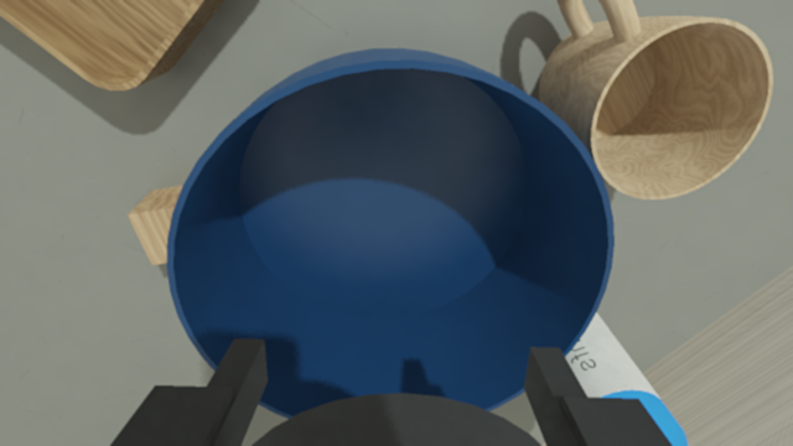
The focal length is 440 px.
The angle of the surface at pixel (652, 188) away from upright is 1°.
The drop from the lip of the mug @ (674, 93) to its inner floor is 68 mm.
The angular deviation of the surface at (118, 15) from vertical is 90°.
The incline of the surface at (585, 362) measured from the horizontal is 90°.
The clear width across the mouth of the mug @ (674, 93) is 71 mm.
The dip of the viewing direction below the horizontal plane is 62°.
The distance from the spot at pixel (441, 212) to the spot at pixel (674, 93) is 138 mm.
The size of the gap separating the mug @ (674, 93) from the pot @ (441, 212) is 4 mm.
